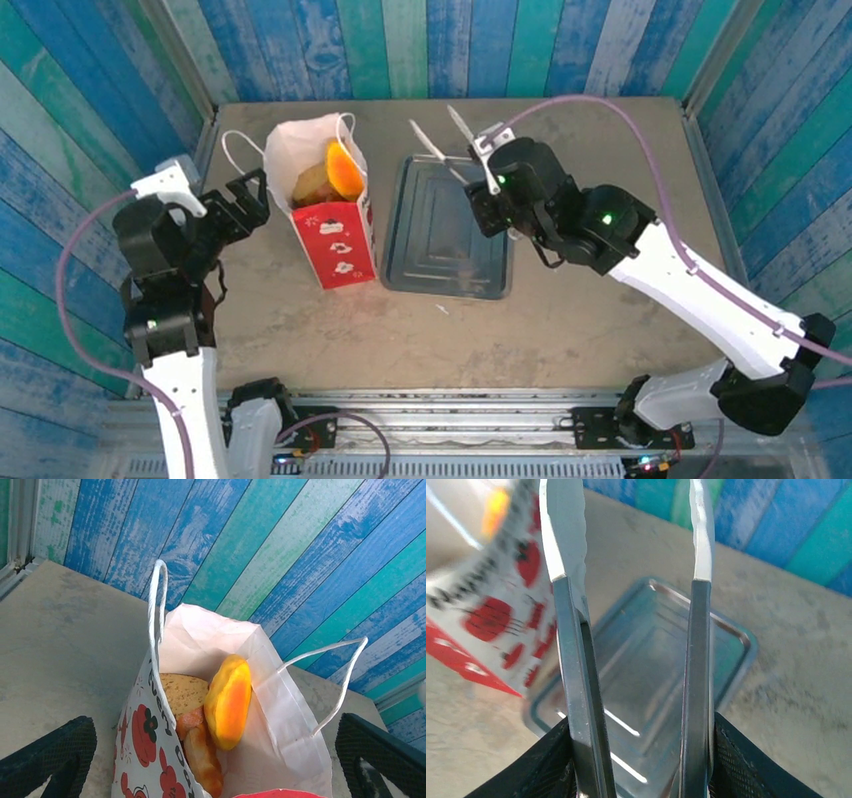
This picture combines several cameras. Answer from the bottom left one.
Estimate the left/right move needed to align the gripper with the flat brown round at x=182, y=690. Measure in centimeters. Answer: Left by 4.3 cm
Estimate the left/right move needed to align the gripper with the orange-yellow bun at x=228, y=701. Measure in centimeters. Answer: Right by 1.6 cm
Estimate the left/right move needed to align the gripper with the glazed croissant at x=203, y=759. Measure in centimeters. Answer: Left by 1.4 cm
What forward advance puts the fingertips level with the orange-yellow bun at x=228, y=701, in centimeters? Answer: 17.0 cm
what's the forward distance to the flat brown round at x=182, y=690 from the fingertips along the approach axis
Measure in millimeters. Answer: 205 mm
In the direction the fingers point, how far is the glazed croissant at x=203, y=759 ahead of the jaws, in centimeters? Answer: 13.5 cm
